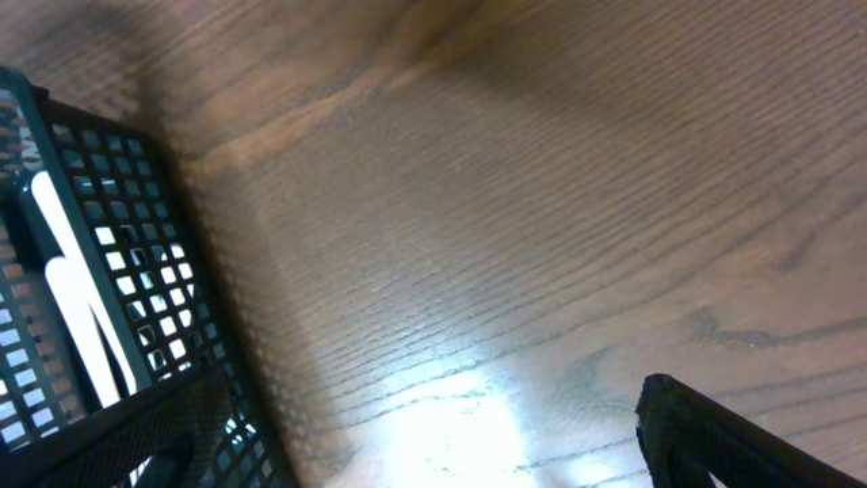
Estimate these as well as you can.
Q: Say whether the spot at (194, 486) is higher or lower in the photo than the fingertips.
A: Lower
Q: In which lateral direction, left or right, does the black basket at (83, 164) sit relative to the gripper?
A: Left
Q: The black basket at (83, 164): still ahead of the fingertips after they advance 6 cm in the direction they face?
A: Yep
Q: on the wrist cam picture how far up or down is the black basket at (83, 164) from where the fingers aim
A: Up by 2.0 cm
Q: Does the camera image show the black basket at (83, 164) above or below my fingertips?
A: Above
